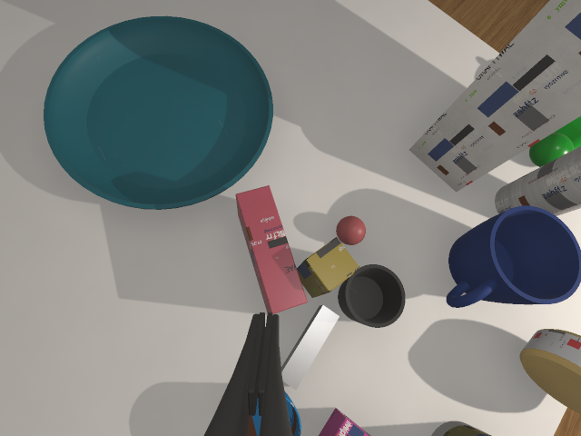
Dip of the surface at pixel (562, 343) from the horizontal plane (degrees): 64
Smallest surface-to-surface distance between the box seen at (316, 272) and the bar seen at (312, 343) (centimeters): 1.0
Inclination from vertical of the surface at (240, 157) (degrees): 61
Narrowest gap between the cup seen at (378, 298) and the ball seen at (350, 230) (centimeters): 2.8
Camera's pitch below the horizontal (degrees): 72
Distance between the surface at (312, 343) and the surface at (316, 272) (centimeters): 8.5
